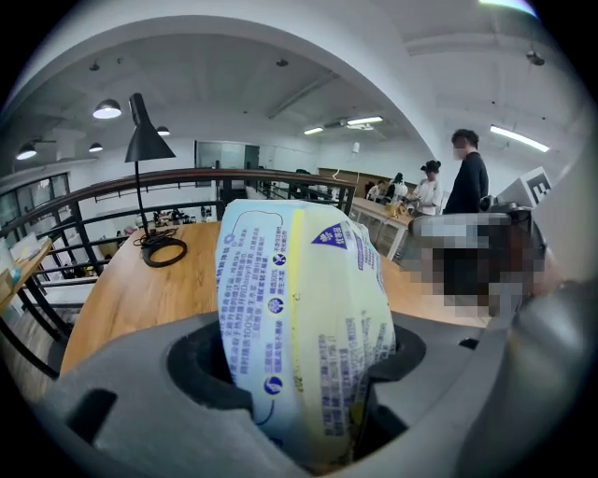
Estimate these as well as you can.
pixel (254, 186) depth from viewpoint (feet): 18
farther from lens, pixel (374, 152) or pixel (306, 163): pixel (306, 163)
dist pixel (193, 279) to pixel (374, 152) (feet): 20
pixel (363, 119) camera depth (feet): 10
